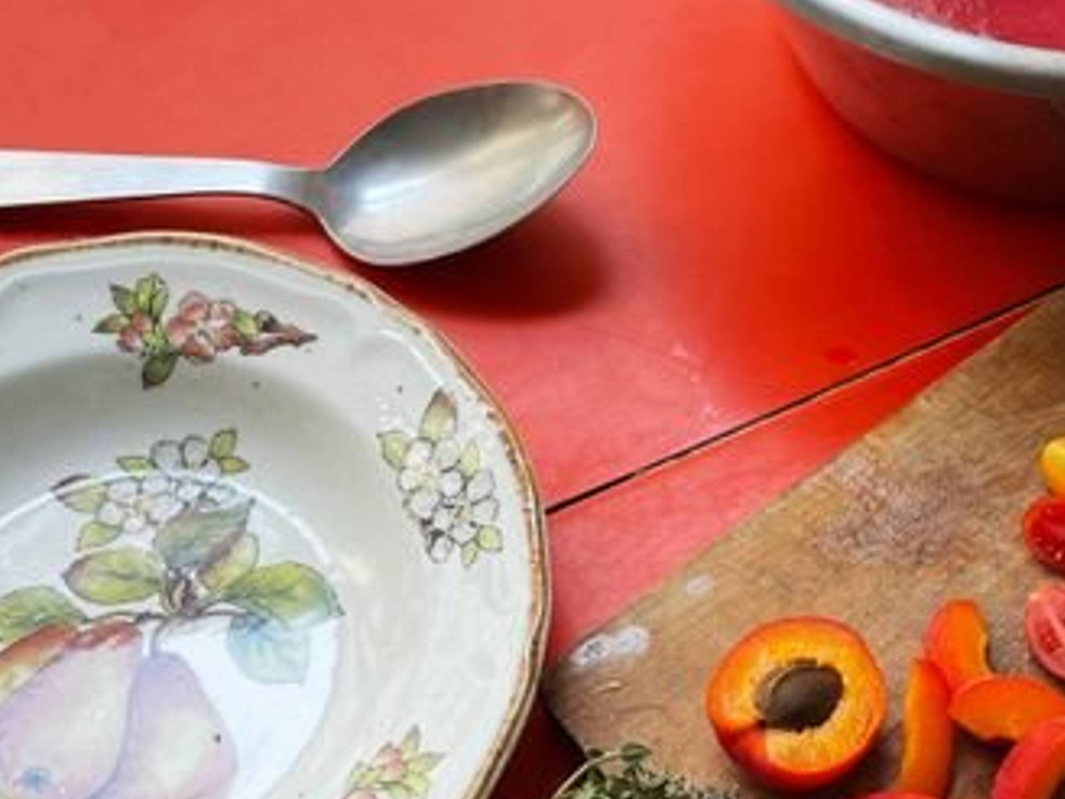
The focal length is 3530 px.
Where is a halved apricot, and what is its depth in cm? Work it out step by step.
Position in the image: (797, 701)
Opposite edges: (711, 728), (880, 675)
Span in pixels = √((880 - 711)² + (728 - 675)²) = 177 px
Actual span ≈ 4.0 cm
Distance = focal length · actual span / span in pixels = 3530 · 4.0 / 177 = 79.8 cm
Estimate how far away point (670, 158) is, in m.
0.915
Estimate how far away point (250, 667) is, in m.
0.827
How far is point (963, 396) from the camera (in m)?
0.858
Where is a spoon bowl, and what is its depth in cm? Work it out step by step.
Position in the image: (449, 171)
Opposite edges: (318, 222), (592, 115)
Span in pixels = √((592 - 318)² + (222 - 115)²) = 294 px
Actual span ≈ 7.5 cm
Distance = focal length · actual span / span in pixels = 3530 · 7.5 / 294 = 90.1 cm
